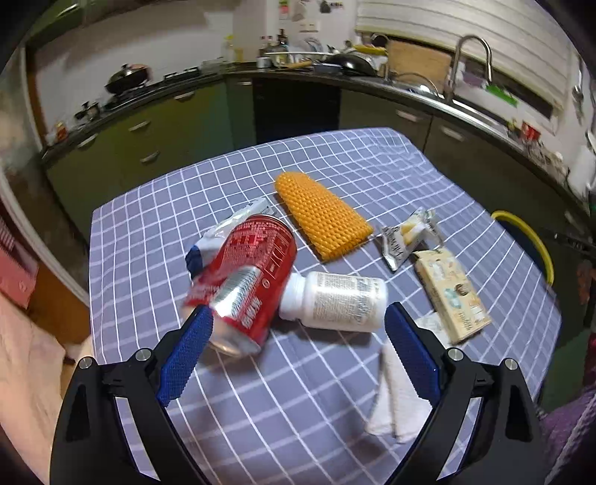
**Question:** Guess how far the table at (335, 157) is from the lens. Reply in plain English.
**Answer:** The distance from the camera to the table at (335, 157) is 38.9 cm.

**Question:** The point at (415, 311) vs the red can at (253, 276): how much deeper into the scene is the first? Reply in plain English.
**Answer:** The front-to-back separation from the red can at (253, 276) back to the point at (415, 311) is 4.6 cm.

**Question:** From where this photo was taken, how far away is the white bottle at (335, 302)? Reply in plain English.
**Answer:** The depth at the white bottle at (335, 302) is 16.5 cm.

**Question:** Verify: the point at (369, 425) has smaller depth from the camera than the point at (307, 50).
**Answer:** Yes

**Question:** How far back from the lens is the point at (398, 195)? Reply in plain English.
**Answer:** From where the picture was taken, the point at (398, 195) is about 32.7 cm away.

**Question:** Is the point at (367, 97) at less than 140 cm from the camera?
**Answer:** Yes

**Question:** What is the depth value of the point at (168, 310)? Reply in plain English.
**Answer:** Measured from the camera, the point at (168, 310) is 20.0 cm away.

